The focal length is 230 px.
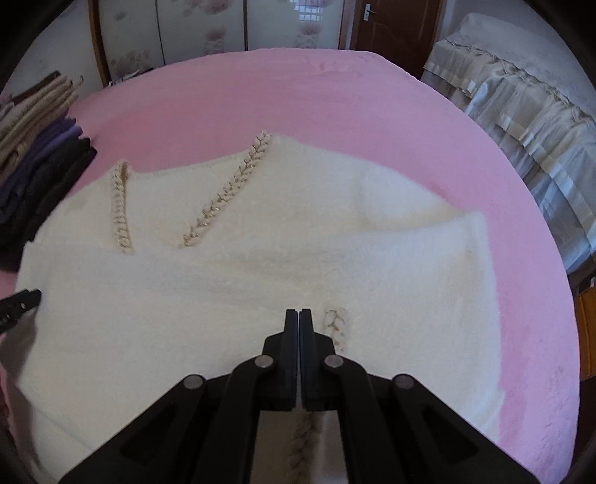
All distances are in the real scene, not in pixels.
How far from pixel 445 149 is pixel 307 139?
0.736 ft

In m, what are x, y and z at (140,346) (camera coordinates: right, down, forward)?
(-0.114, 0.066, 0.124)

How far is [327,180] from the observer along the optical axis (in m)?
0.202

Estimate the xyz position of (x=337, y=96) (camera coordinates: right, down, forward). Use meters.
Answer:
(0.075, -0.309, 0.361)

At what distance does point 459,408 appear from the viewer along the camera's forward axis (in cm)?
10.7

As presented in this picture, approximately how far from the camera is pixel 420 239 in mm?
172

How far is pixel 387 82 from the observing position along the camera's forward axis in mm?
458

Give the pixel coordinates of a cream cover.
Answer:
(521, 111)

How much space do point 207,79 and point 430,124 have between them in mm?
617

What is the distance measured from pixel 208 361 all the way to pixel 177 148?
0.297 metres

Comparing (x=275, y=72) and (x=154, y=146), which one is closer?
(x=154, y=146)

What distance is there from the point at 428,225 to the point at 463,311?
83 millimetres

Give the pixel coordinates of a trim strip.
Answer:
(335, 324)

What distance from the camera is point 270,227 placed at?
17.2 cm

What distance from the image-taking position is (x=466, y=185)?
23.8cm

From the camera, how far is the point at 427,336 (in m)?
0.137

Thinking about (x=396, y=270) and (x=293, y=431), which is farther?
(x=396, y=270)

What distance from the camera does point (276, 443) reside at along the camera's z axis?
10.0cm

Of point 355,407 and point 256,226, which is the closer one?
point 355,407
